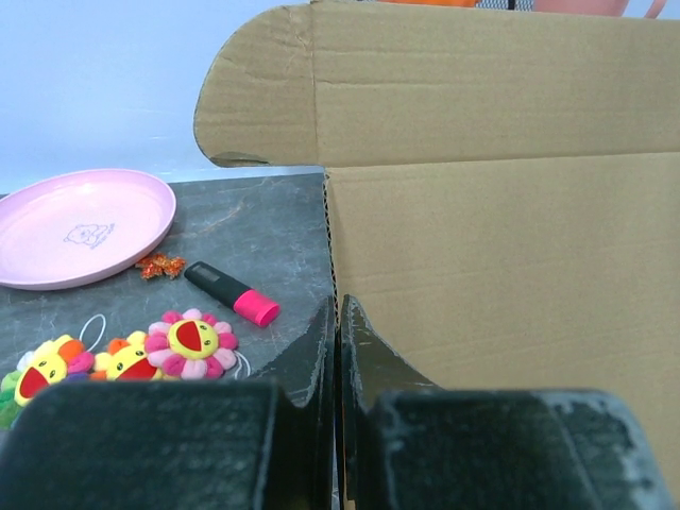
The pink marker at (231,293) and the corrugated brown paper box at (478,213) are 26.1 centimeters apart.
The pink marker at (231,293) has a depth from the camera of 37.7 centimeters.
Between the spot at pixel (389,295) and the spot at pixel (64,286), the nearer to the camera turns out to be the spot at pixel (389,295).
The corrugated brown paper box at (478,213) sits 17.8 centimeters from the camera.
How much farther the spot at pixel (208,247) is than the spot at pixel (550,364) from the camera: 25.8 centimeters.
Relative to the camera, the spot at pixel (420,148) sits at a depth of 16.7 centimeters.
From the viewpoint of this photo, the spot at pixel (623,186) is 19.4 centimeters away.
